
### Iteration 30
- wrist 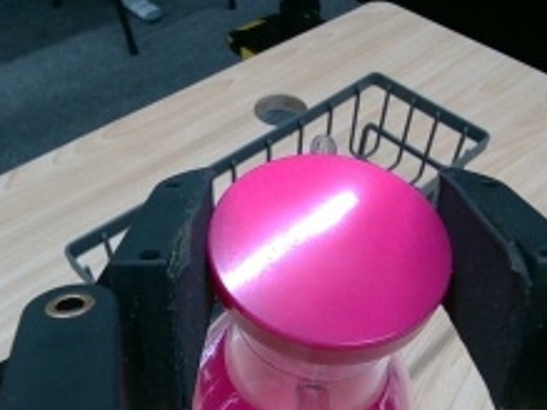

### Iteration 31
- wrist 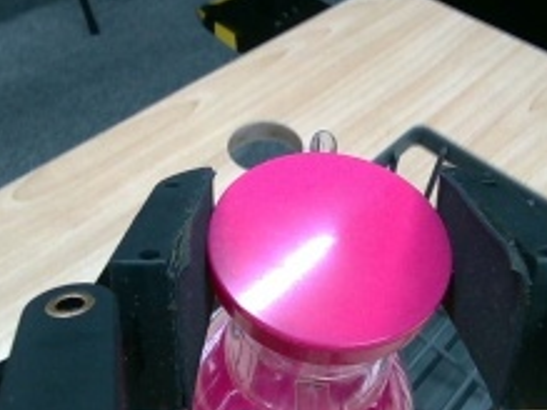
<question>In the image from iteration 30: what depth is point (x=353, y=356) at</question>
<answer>Approximately 0.078 m.</answer>
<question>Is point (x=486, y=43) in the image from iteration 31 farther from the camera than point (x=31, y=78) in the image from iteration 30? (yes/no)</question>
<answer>No.</answer>
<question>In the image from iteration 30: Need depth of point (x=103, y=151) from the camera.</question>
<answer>Approximately 0.460 m.</answer>
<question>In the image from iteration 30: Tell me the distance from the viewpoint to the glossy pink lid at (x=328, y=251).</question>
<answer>Approximately 0.086 m.</answer>
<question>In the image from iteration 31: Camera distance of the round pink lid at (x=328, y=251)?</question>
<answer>Approximately 0.085 m.</answer>
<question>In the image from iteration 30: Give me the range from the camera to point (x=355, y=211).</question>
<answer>Approximately 0.093 m.</answer>
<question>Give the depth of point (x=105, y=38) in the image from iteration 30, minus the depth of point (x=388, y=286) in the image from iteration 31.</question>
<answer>1.699 m.</answer>
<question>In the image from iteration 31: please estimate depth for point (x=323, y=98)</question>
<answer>Approximately 0.398 m.</answer>
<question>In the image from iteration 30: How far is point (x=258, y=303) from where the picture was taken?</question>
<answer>Approximately 0.080 m.</answer>
